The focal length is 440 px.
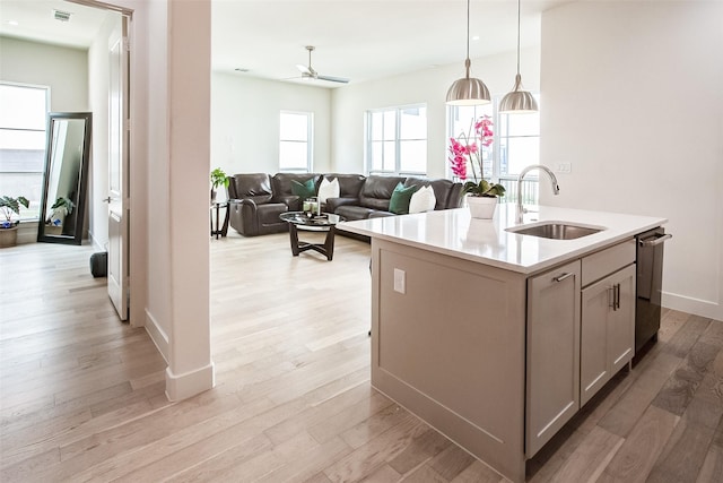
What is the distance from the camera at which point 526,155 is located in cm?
634

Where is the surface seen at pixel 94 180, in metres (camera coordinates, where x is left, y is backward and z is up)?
(3.81, -6.25, 0.87)

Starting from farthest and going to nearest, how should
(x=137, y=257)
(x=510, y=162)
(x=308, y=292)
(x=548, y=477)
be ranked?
1. (x=510, y=162)
2. (x=308, y=292)
3. (x=137, y=257)
4. (x=548, y=477)

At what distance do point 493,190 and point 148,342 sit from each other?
98.0 inches

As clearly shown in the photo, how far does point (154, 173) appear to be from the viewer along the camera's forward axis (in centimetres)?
282

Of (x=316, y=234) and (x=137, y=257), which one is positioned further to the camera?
(x=316, y=234)

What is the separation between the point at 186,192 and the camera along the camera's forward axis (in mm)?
2229

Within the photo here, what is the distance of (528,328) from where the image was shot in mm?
1660

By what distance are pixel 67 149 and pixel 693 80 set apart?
7415mm

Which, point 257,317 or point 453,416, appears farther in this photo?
point 257,317

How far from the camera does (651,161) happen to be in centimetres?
375

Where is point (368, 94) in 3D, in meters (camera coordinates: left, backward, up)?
(-0.14, -8.62, 2.89)

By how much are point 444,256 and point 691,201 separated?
287cm

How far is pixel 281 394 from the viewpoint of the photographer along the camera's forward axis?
235 centimetres

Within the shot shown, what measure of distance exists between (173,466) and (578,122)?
4261mm

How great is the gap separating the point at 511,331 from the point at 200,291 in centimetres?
158

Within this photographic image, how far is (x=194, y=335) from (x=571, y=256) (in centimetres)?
189

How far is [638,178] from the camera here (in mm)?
3842

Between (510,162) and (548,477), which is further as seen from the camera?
(510,162)

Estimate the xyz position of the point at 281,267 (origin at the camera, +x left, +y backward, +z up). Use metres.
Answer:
(0.94, -5.16, -0.31)

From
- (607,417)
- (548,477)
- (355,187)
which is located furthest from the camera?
(355,187)

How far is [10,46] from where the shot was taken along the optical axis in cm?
601

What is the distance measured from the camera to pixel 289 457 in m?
1.85
